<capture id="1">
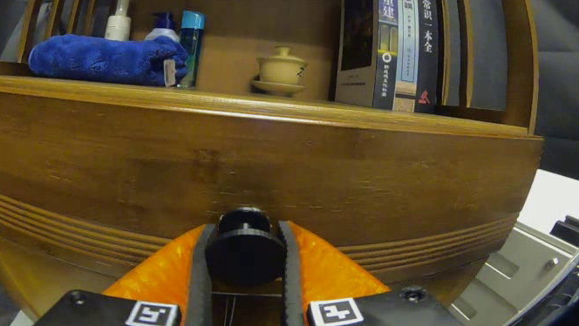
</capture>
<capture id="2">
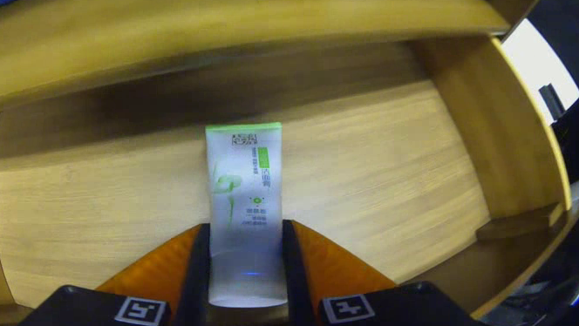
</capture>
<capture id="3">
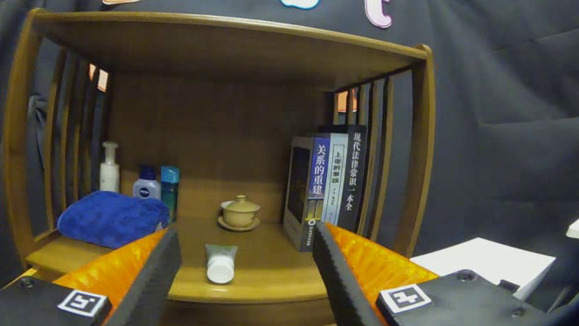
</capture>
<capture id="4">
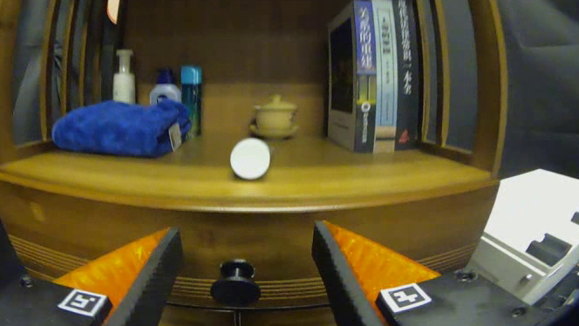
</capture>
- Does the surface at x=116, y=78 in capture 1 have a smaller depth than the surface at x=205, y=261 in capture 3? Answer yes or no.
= yes
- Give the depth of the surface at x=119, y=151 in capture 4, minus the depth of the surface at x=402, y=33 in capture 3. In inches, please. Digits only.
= -42.1
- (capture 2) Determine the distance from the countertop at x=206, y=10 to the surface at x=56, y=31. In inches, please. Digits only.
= 3.7
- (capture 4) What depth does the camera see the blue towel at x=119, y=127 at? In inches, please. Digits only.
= 12.7
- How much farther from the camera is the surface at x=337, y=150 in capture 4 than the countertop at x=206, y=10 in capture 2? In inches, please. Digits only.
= 12.7
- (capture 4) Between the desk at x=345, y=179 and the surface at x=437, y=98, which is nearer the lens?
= desk at x=345, y=179
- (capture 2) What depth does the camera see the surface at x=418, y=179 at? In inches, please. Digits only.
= 10.3
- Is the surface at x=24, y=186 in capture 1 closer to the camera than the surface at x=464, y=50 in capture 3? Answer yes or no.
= yes
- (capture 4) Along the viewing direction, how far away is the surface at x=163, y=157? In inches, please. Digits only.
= 14.1
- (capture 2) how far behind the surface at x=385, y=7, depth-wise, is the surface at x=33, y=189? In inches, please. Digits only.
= 1.7
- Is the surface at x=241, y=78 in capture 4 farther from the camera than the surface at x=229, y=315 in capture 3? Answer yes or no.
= yes
